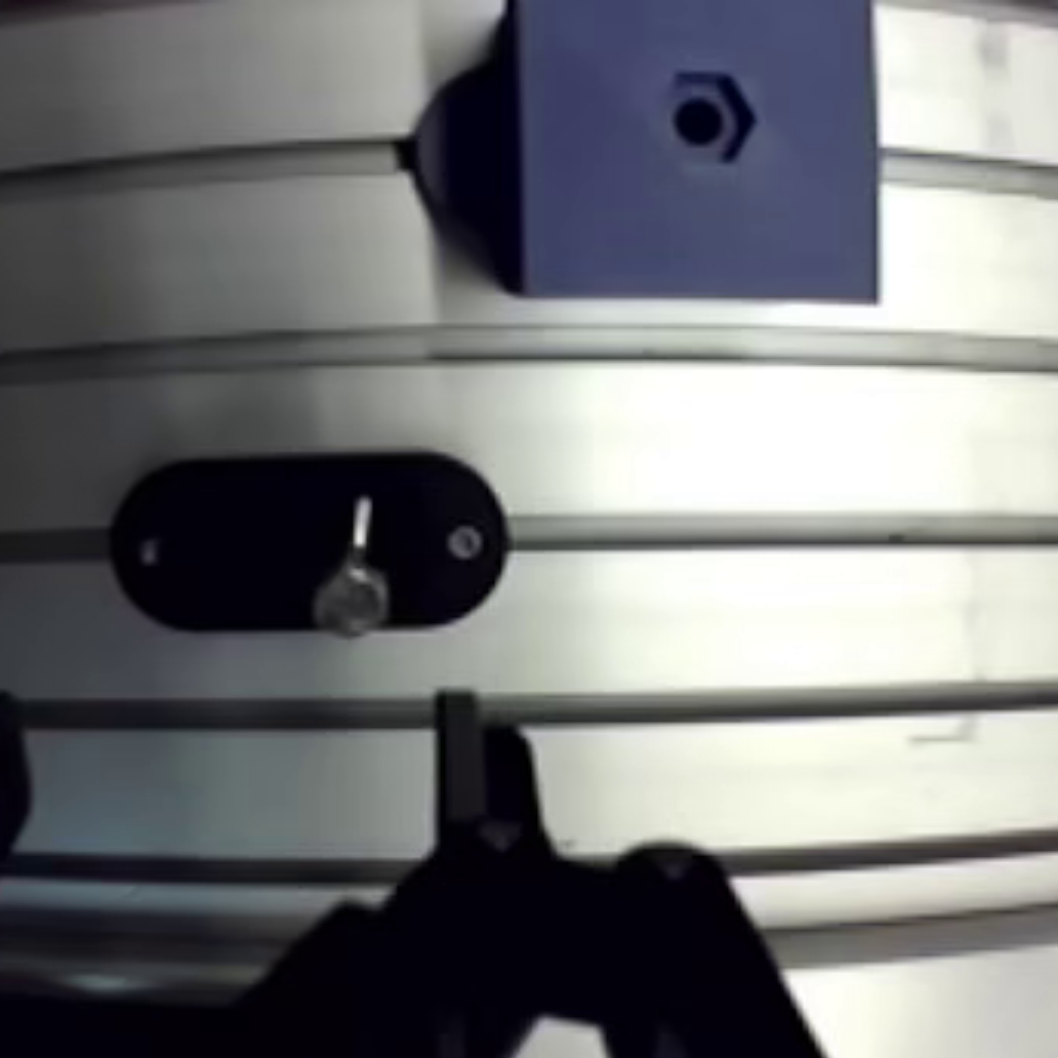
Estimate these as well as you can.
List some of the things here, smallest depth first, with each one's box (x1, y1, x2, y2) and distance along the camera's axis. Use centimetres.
blue plastic block: [507, 0, 880, 301]; 21.9 cm
metal bolt: [314, 495, 391, 640]; 26.4 cm
black oval plate: [111, 452, 511, 634]; 30.0 cm

